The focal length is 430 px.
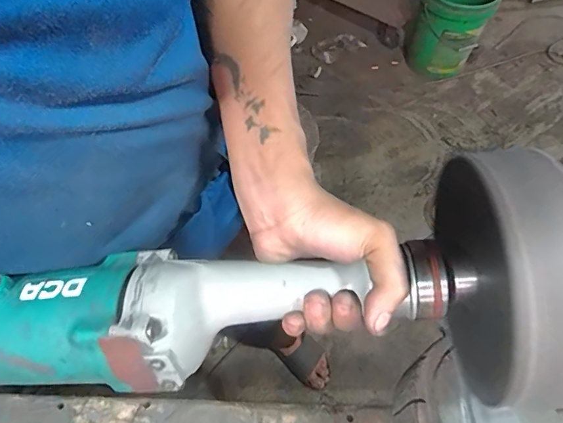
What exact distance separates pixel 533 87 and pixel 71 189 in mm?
2211

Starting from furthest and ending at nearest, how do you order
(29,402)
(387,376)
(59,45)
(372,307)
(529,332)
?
1. (387,376)
2. (29,402)
3. (372,307)
4. (529,332)
5. (59,45)

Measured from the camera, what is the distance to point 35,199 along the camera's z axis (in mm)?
232

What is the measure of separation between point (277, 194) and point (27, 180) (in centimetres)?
14.9

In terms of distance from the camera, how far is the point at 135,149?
0.258 m

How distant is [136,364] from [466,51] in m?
2.057

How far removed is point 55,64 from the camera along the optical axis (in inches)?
6.98

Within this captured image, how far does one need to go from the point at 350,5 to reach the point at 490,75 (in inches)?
29.86

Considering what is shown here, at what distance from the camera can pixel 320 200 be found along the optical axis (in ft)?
0.940

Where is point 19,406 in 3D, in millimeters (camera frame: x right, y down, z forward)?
(-289, 215, 458)

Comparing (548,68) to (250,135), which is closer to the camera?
(250,135)

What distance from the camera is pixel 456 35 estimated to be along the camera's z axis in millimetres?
1855

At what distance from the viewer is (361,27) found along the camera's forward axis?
2149 millimetres

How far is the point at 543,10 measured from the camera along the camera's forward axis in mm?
2345

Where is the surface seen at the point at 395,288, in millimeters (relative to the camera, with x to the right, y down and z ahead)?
(70, 48, 266)

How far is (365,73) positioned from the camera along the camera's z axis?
208.6cm

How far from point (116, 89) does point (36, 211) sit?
0.092 meters

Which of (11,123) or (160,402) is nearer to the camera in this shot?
(11,123)

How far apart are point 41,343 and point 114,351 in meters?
0.053

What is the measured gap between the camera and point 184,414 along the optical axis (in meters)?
0.460

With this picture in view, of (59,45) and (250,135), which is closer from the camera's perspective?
(59,45)

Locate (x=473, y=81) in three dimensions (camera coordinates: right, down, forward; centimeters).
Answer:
(90.5, -61.6, 206.1)

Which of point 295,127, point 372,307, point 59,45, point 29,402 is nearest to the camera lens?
point 59,45
